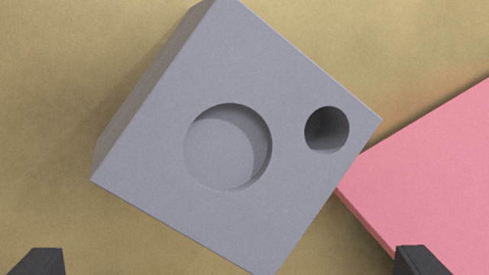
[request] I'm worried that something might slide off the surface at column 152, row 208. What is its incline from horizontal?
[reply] 0 degrees.
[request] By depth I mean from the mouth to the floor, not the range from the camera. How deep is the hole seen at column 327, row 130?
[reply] 2.3 centimetres.
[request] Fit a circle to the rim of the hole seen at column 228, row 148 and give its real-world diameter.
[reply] 3.1 centimetres.
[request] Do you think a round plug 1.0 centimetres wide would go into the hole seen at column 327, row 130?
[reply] Yes.
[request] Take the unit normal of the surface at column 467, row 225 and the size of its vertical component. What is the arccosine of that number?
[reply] 60 degrees.
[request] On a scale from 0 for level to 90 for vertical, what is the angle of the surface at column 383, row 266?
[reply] 0 degrees.
